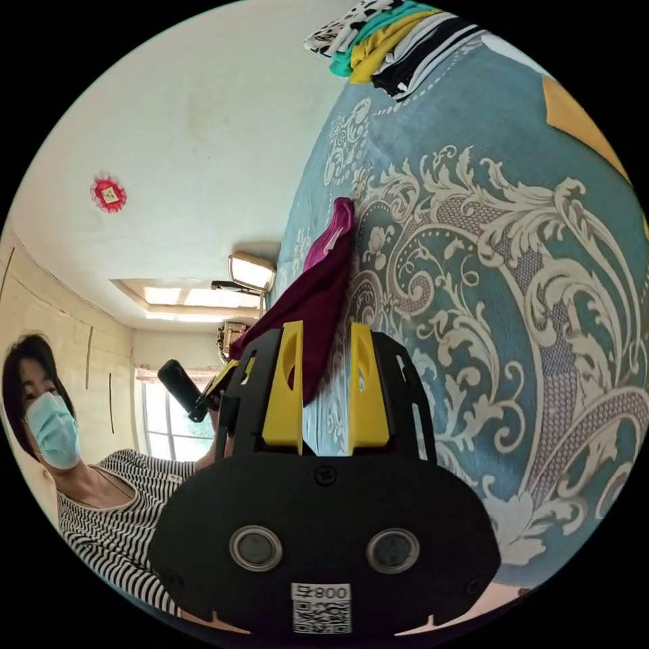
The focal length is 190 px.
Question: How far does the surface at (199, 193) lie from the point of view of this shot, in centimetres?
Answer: 66.5 cm

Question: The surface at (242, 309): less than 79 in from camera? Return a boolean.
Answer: false

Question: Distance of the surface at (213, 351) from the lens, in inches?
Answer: 125.3 in

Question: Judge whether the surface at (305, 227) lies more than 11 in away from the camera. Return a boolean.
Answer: true

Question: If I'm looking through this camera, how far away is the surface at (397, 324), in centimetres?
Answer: 17.1 cm

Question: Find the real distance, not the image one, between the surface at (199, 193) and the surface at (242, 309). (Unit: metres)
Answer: 1.975 m

